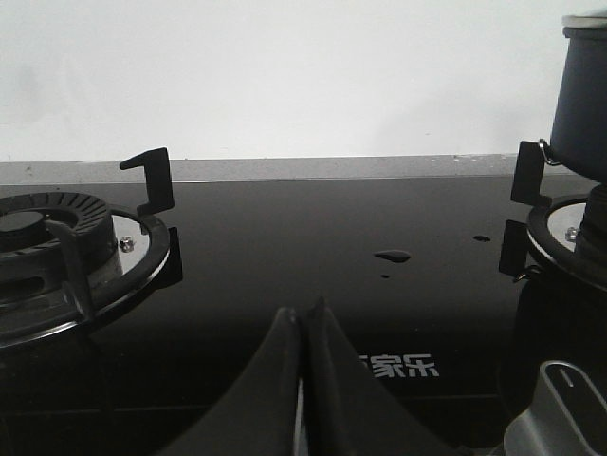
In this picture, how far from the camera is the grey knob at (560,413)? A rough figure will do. 195 mm
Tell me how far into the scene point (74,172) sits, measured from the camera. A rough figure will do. 511 mm
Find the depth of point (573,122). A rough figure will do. 295 mm
